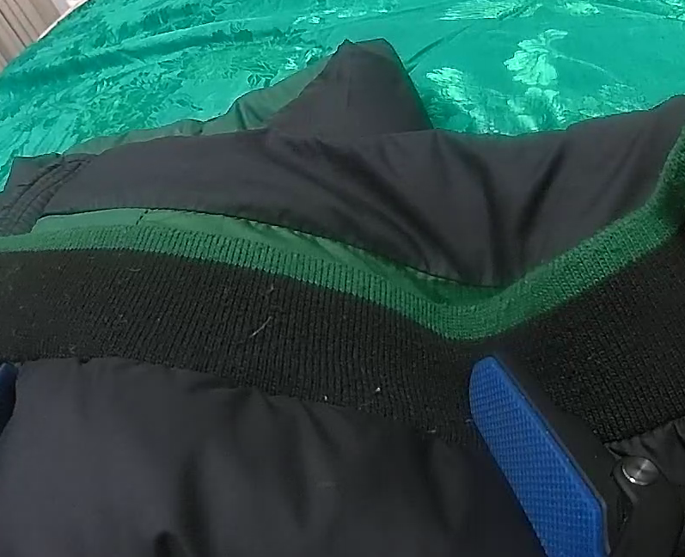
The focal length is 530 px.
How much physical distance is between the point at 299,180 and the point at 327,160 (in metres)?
0.011

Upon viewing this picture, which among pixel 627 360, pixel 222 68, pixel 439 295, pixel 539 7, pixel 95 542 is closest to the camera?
pixel 95 542

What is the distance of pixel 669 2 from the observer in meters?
0.210

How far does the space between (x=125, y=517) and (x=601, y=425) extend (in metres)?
0.092

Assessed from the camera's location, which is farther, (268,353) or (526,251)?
(526,251)

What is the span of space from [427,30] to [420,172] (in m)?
0.173

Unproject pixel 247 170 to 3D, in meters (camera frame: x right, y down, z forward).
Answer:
(-0.027, -0.031, 0.150)

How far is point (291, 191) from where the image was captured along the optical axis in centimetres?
14.5

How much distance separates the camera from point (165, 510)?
81 millimetres

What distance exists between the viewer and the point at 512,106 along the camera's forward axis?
0.703ft

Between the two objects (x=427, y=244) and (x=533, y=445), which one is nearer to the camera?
(x=533, y=445)

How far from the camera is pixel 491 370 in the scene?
0.352 feet

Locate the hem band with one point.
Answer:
(323, 321)

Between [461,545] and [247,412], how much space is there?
49 mm

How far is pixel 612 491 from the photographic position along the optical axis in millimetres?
69

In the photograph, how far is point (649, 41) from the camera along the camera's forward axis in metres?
0.202

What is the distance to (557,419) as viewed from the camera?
0.088 m

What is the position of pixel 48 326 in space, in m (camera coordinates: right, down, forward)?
(-0.068, 0.013, 0.112)
